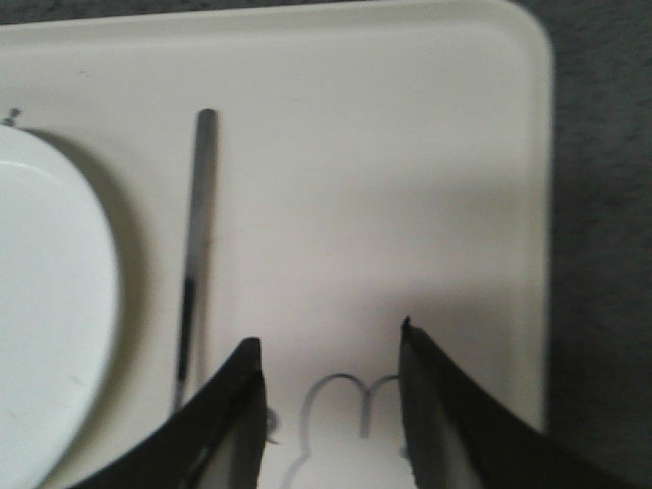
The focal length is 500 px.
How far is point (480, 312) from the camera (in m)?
0.198
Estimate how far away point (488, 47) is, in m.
0.220
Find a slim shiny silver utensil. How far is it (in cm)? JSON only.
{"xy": [205, 165], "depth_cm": 22.9}
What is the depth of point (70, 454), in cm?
21.1
